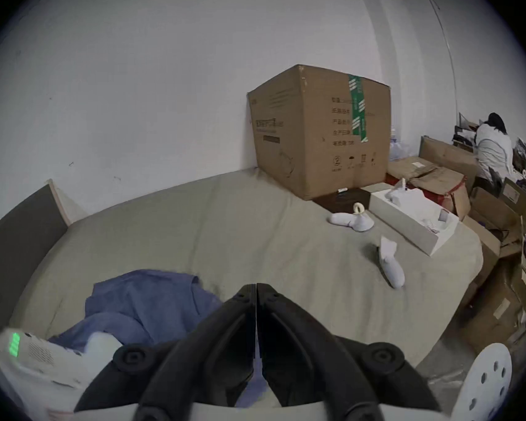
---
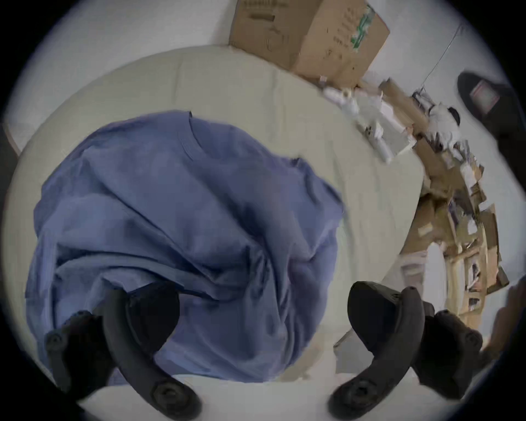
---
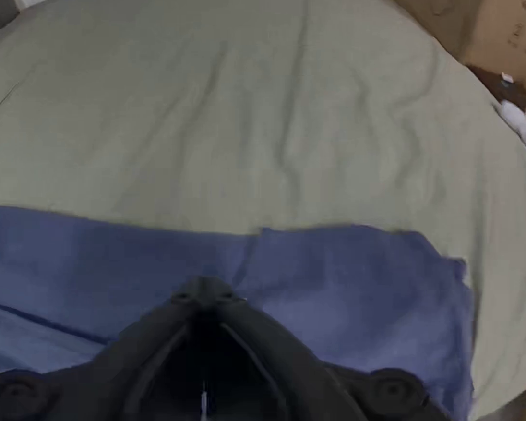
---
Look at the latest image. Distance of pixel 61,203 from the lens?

0.225 m

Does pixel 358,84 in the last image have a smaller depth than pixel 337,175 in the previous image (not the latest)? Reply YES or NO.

NO

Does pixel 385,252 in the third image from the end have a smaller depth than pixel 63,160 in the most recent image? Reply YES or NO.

NO

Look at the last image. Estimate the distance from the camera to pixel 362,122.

0.318 m

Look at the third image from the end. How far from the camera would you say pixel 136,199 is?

0.896 m

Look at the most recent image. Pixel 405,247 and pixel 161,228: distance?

0.223 m

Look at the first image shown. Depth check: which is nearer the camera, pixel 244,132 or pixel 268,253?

pixel 268,253

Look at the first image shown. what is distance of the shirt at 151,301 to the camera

0.283 m

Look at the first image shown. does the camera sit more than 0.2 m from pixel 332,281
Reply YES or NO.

YES

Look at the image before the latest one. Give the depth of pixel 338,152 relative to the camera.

0.267 m

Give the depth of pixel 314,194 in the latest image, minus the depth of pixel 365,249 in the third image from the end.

-0.132 m

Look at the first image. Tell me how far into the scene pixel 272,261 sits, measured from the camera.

0.396 m

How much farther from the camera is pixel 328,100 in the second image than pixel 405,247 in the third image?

0.149 m

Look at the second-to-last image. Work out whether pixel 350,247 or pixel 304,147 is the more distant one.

pixel 304,147

